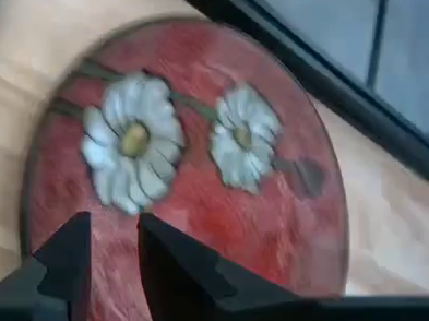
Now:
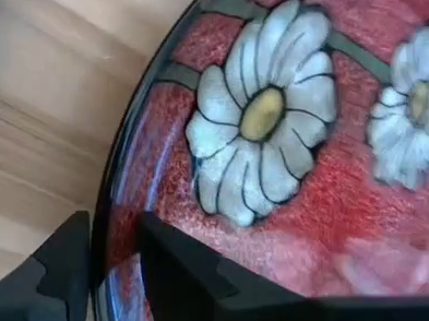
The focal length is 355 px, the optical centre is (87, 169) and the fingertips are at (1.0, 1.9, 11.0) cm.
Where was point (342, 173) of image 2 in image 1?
[197, 180]
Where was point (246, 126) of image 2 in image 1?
[123, 146]
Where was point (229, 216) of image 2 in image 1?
[121, 207]
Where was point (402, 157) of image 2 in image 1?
[240, 170]
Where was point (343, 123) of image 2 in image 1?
[191, 147]
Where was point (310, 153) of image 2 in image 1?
[173, 167]
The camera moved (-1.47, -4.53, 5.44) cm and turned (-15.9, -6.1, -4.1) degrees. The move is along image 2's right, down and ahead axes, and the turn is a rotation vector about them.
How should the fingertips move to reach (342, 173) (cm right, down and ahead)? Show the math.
Same point in image 1: (197, 180)
Lens distortion: small
With the camera's turn undone = (197, 180) rotated by (15.9, 6.1, 4.1) degrees = (247, 88)
Shift in x = 247 - 342 = -95 px
Pixels from centre = 247 - 87 = 160 px
Depth = (focal length * move right - pixels from centre * move ahead) / shift = (355 * (-1.47) - 160 * 5.44) / (-95) = (-521.85 - 870.4) / (-95) = -1392.25 / (-95) = 14.7 cm
Right of the camera = (x - centre x) * depth / focal length = (342 - 87) * 14.7 / 355 = 10.6 cm
Down from the camera = (y - centre y) * depth / focal length = (173 - 169) * 14.7 / 355 = 0.2 cm
Offset = (right, down, depth) - fingertips = (10.6, 0.2, 14.7) - (1.0, 1.9, 11.0) = (9.6, -1.7, 3.7) cm
Between the fingers? no
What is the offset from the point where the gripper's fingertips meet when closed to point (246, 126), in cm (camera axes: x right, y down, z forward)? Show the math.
Same point in image 1: (123, 146)
Lens distortion: small
With the camera's turn undone = (123, 146) rotated by (15.9, 6.1, 4.1) degrees = (171, 46)
Shift in y = 46 - 126 = -80 px
Pixels from centre = 46 - 169 = -123 px
Depth = (focal length * move down - pixels from centre * move ahead) / shift = (355 * (-4.53) - (-123) * 5.44) / (-80) = (-1608.15 - (-669.12)) / (-80) = -939.03 / (-80) = 11.7 cm
Right of the camera = (x - centre x) * depth / focal length = (246 - 87) * 11.7 / 355 = 5.2 cm
Down from the camera = (y - centre y) * depth / focal length = (126 - 169) * 11.7 / 355 = -1.4 cm
Offset = (right, down, depth) - fingertips = (5.2, -1.4, 11.7) - (1.0, 1.9, 11.0) = (4.2, -3.3, 0.7) cm
Between the fingers? no
